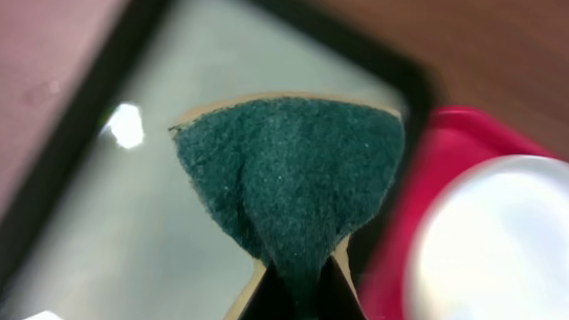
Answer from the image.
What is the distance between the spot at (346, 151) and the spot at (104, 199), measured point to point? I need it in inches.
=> 7.3
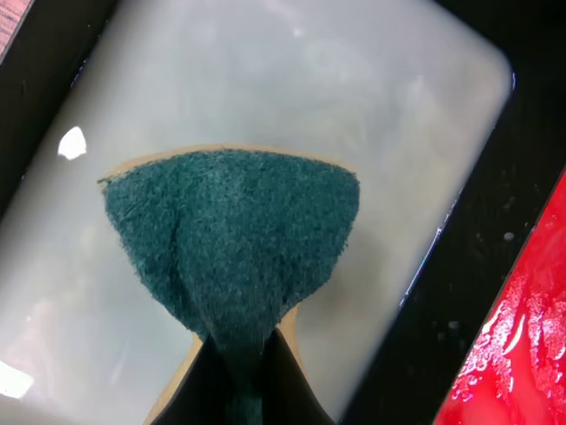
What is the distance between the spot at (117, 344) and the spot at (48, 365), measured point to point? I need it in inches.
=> 1.1
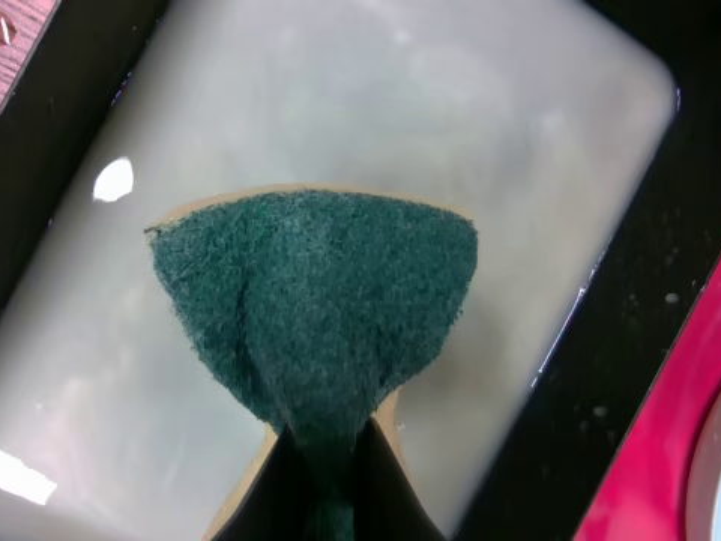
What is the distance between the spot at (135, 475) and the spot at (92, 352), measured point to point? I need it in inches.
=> 1.7
